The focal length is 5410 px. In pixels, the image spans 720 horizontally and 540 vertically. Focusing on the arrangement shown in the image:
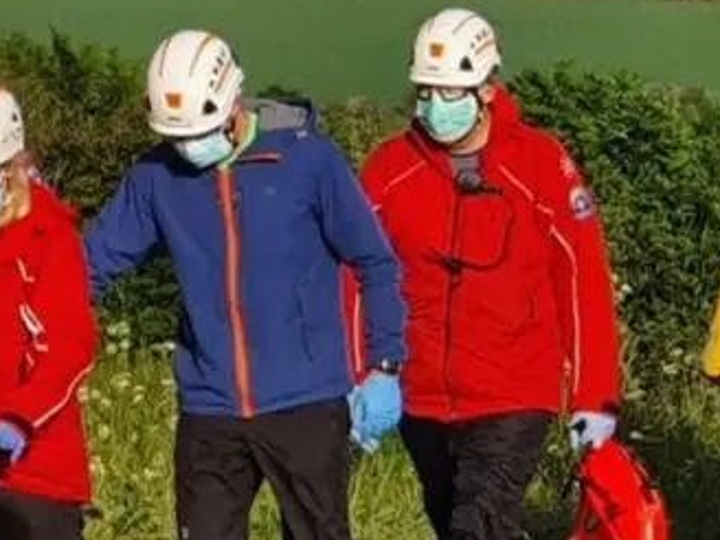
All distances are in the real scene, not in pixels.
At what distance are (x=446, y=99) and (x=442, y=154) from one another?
9.1 inches

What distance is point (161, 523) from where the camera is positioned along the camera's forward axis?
67.9 feet

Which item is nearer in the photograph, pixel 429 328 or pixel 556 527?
pixel 429 328

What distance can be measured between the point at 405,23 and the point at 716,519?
179 feet

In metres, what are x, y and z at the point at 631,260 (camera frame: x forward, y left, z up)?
(24.57, -1.23, 0.04)

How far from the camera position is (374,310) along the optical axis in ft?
46.5

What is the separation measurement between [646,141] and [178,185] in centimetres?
1103

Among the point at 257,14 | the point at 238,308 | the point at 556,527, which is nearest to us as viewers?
the point at 238,308

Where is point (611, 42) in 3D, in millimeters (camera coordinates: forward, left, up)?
(74542, -3464, 3131)

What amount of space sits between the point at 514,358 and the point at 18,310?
1871 mm

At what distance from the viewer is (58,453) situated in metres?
13.6

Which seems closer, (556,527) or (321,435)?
(321,435)

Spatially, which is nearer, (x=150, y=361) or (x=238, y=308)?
(x=238, y=308)

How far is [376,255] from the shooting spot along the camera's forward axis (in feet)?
46.4

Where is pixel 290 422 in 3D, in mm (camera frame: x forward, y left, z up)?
(14145, 181, -399)

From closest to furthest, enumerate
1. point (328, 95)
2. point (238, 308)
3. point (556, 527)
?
point (238, 308), point (556, 527), point (328, 95)

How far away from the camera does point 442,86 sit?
579 inches

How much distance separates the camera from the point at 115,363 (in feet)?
76.1

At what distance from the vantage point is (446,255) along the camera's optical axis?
14.8m

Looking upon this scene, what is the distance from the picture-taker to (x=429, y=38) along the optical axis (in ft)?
48.4

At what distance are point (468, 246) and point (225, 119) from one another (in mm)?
1194

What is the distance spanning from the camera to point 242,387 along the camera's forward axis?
14136 mm

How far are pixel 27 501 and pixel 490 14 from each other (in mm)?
66221
